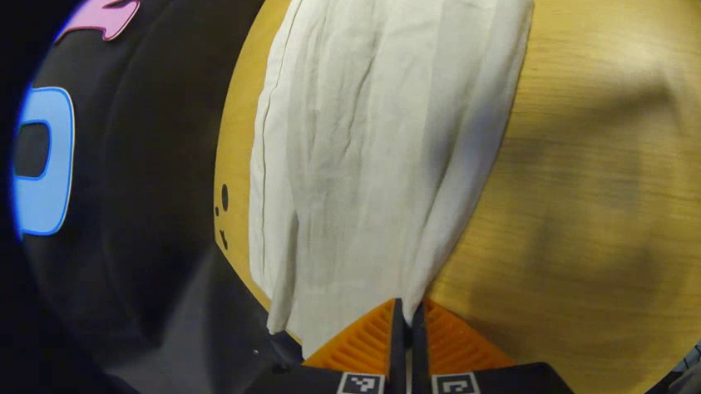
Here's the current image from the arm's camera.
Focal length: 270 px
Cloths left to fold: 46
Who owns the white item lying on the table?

I can't tell from the photo who owns it.

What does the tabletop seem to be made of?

Wood, or a wood-look surface

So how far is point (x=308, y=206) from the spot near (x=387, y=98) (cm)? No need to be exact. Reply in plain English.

Straight-line distance, point (x=308, y=206) to the spot near (x=387, y=98): 11 centimetres.

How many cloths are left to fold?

46 cloths

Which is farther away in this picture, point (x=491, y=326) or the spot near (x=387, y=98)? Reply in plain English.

In this photo, of point (x=491, y=326) and the spot near (x=387, y=98), the more distant one is the spot near (x=387, y=98).

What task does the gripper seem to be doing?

Handling or folding a cloth

